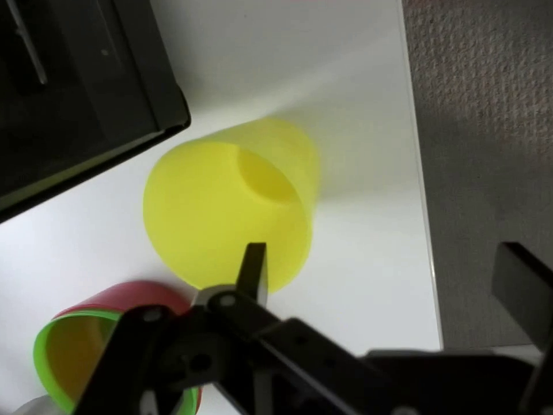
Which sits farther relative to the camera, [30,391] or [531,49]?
[531,49]

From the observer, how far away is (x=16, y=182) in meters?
0.152

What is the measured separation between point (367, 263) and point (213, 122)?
128 millimetres

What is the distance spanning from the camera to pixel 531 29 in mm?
810

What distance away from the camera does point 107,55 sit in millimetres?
188

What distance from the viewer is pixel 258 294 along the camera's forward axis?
0.128 m

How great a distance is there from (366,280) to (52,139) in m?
0.191

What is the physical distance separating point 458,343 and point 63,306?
3.659 ft

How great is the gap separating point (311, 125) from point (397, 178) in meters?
0.058

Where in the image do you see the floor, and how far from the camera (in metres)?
(530,114), 0.874 metres

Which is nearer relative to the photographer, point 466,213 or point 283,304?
point 283,304

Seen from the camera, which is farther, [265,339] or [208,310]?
[208,310]

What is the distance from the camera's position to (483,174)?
3.130 feet

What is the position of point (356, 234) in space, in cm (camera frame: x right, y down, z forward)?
(5.0, 1.7, 25.9)

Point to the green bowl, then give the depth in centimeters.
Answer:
[69, 352], 32.6 centimeters

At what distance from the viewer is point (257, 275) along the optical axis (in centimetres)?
13.2

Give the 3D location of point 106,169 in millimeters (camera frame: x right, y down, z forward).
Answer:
(-75, -17, 191)

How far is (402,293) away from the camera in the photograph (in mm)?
268

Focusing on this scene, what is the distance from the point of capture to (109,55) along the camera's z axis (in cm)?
18.8
